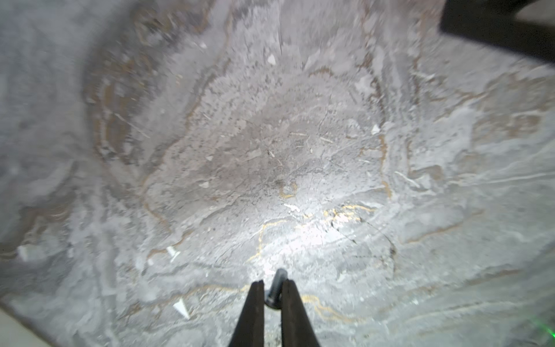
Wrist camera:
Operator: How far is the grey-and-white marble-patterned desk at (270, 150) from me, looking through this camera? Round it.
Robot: Estimated at 14cm.
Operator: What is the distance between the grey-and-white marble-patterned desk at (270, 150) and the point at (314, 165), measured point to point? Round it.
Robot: ~3cm
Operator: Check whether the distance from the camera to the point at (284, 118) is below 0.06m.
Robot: No.
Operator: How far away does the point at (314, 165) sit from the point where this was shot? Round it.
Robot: Looks like 14cm.
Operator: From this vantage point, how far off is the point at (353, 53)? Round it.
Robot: Somewhere near 13cm.
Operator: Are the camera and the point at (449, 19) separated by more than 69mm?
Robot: Yes.
